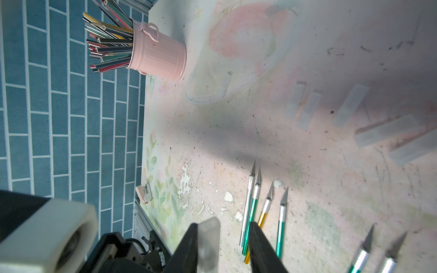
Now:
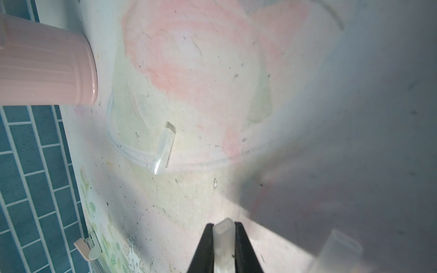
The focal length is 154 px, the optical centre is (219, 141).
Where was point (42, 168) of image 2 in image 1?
[124, 134]
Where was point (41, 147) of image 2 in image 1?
[127, 120]
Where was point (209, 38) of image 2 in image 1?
[253, 28]
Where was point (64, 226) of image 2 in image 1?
[126, 182]
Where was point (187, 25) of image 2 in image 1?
[243, 25]
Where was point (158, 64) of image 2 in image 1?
[226, 45]
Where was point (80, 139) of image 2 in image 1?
[158, 109]
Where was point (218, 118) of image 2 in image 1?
[254, 60]
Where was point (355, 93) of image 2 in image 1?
[301, 34]
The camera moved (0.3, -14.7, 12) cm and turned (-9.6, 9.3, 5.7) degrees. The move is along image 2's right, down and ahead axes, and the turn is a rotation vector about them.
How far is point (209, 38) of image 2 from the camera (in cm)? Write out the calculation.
In image 1: (253, 28)
Lens distortion: small, but non-square pixels can throw off triangulation
Estimated depth ~ 9.6 cm
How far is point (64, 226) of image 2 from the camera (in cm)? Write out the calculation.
In image 1: (126, 182)
Lens distortion: small, but non-square pixels can throw off triangulation
Estimated depth ~ 47.9 cm
